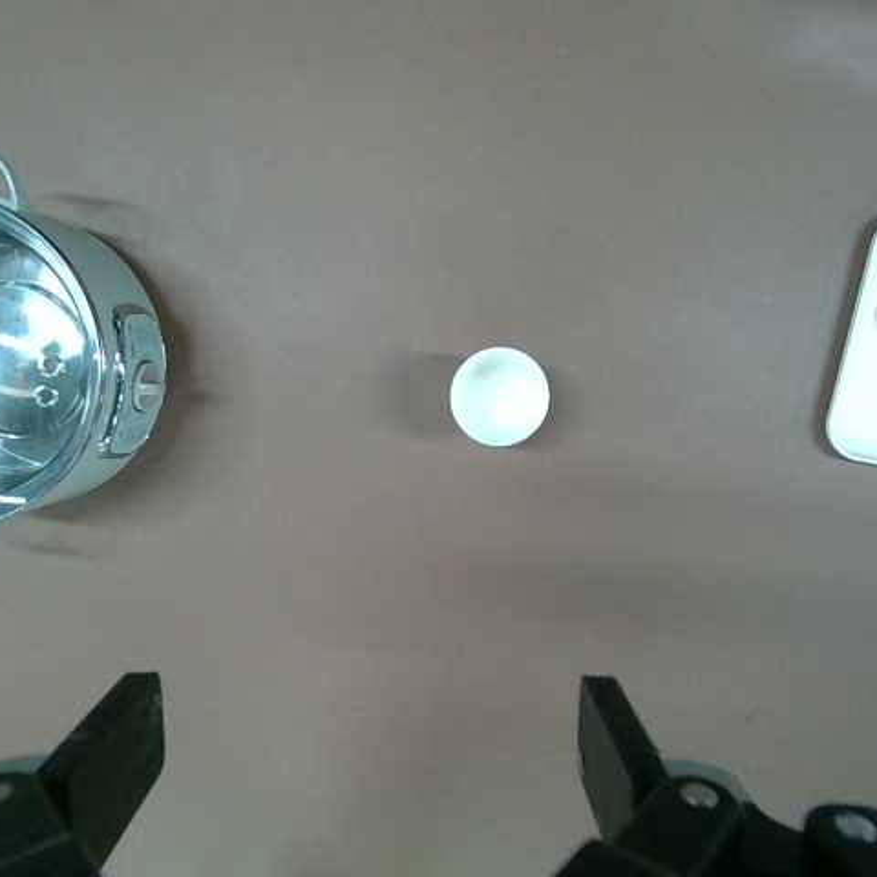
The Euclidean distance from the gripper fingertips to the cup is 425 millimeters.
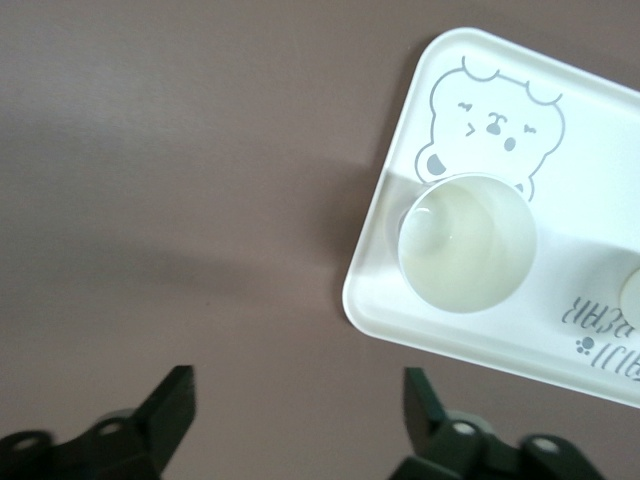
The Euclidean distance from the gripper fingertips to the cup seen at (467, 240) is 177 millimeters.
